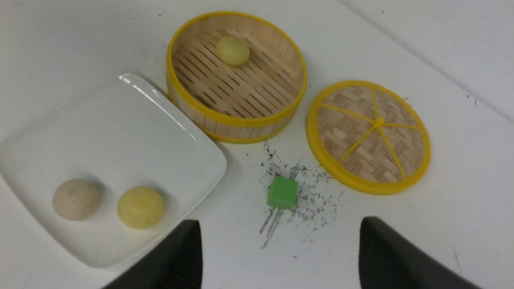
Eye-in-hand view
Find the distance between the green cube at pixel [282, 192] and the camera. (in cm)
48.1
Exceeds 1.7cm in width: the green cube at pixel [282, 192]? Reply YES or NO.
YES.
